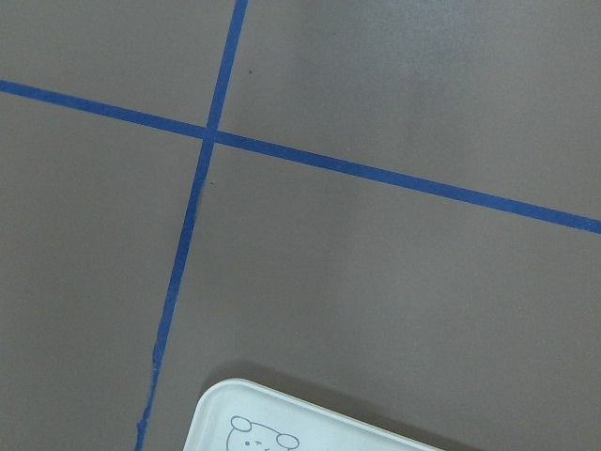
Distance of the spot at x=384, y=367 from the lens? about 35.7 cm
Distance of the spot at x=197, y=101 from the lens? about 36.1 cm
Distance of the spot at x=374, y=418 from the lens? about 35.9 cm
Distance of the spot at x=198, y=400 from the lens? about 37.2 cm
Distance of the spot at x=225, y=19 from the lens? about 35.6 cm
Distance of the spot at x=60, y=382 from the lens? about 38.4 cm
